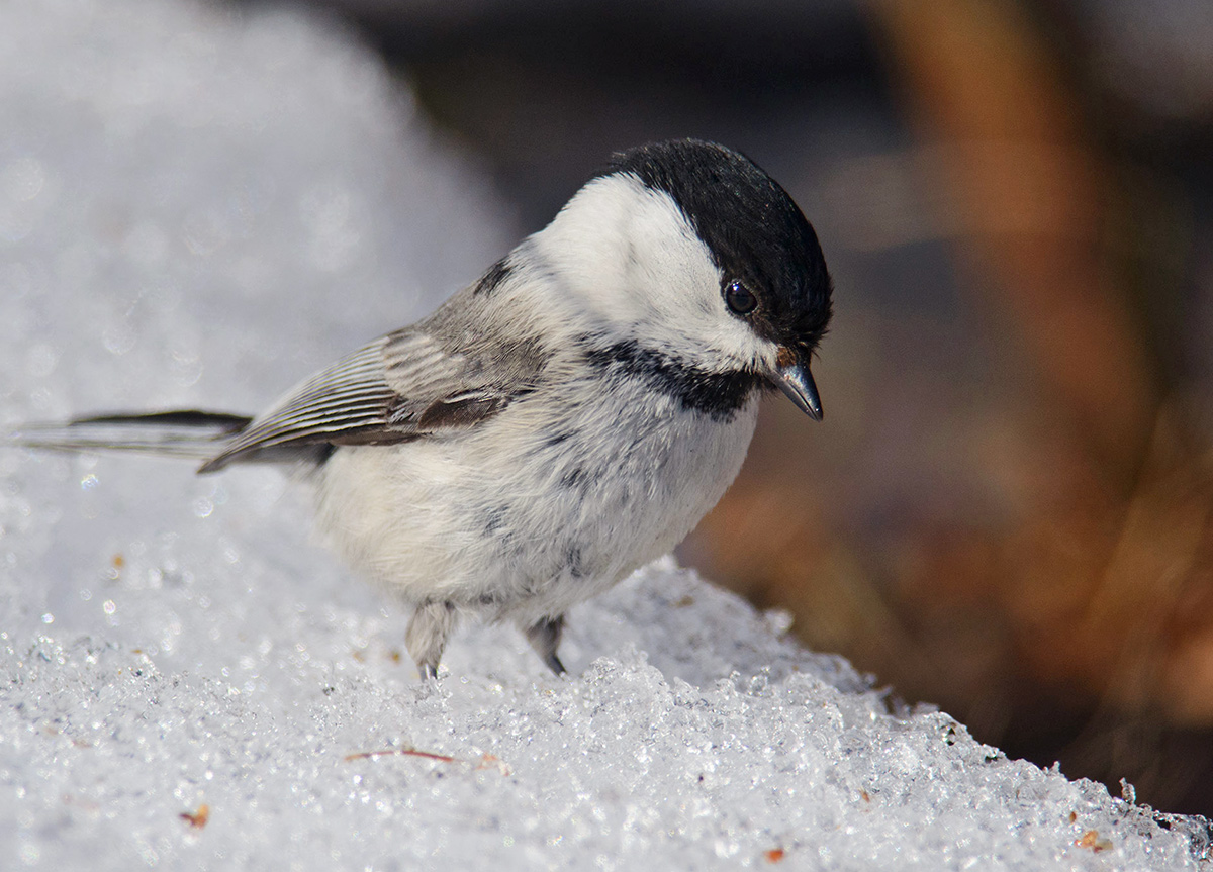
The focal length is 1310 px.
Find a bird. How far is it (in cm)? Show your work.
Position in the image: (544, 399)
Opposite edges: (16, 442), (823, 260)
Span in pixels = √((823 - 16)² + (442 - 260)²) = 827 px
Real span ≈ 10.6 cm
Depth = focal length · real span / span in pixels = 1310 · 10.6 / 827 = 16.8 cm
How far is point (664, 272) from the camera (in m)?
0.165
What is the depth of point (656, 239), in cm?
16.6
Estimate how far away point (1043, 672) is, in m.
0.238
